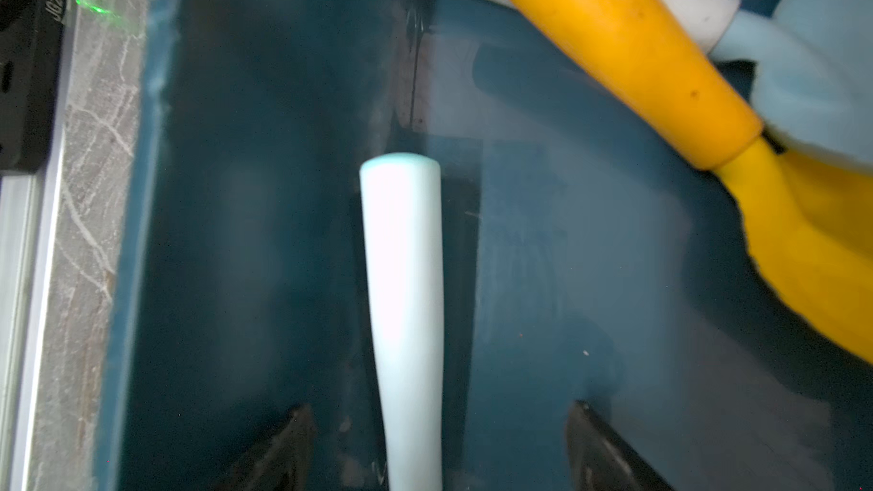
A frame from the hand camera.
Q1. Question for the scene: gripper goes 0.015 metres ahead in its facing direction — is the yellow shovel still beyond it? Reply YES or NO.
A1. YES

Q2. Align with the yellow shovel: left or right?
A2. right

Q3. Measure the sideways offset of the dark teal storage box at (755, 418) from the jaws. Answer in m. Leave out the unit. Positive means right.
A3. 0.095

